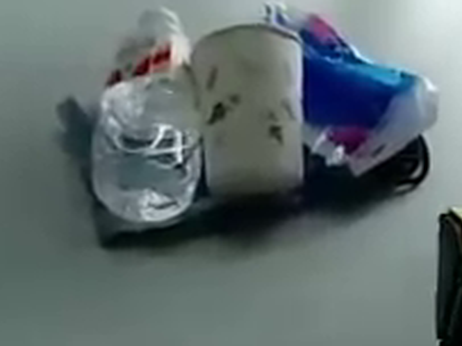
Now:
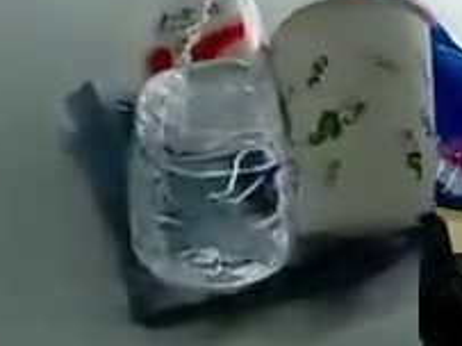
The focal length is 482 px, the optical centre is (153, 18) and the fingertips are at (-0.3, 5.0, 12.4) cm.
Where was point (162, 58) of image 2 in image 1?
[117, 76]
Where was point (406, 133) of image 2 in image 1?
[269, 114]
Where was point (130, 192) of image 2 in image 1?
[93, 164]
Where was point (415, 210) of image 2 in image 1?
[291, 172]
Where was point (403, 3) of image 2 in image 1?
[272, 29]
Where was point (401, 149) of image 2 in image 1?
[265, 124]
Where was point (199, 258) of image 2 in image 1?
[138, 199]
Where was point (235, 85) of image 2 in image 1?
[162, 91]
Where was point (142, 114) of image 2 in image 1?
[104, 115]
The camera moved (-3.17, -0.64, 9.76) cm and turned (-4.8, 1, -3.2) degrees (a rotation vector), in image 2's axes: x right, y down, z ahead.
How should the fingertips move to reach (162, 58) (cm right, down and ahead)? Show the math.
In image 1: (117, 76)
Lens distortion: small
Corrected for the turn = (117, 76) rotated by (4.8, -1, 3.2) degrees = (107, 33)
Parallax in x = 107 - 162 = -55 px
Pixels from centre = 107 - 153 = -46 px
Depth = (focal length * move right - pixels from centre * move ahead) / parallax = (482 * (-3.17) - (-46) * 9.76) / (-55) = (-1527.94 - (-448.96)) / (-55) = -1078.98 / (-55) = 19.6 cm
Right of the camera = (x - centre x) * depth / focal length = (162 - 153) * 19.6 / 482 = 0.4 cm
Down from the camera = (y - centre y) * depth / focal length = (58 - 18) * 19.6 / 482 = 1.6 cm
From the fingertips = (right, down, depth) - fingertips = (0.4, 1.6, 19.6) - (-0.3, 5.0, 12.4) = (0.7, -3.4, 7.2) cm
Between the fingers? no
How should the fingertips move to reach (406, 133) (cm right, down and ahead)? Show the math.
In image 1: (269, 114)
Lens distortion: too large to triangulate
Depth ≈ 14.2 cm
Right of the camera ≈ 8.4 cm
Down from the camera ≈ 3.8 cm
From the fingertips = (right, down, depth) - fingertips = (8.4, 3.8, 14.2) - (-0.3, 5.0, 12.4) = (8.7, -1.2, 1.8) cm
Between the fingers? no
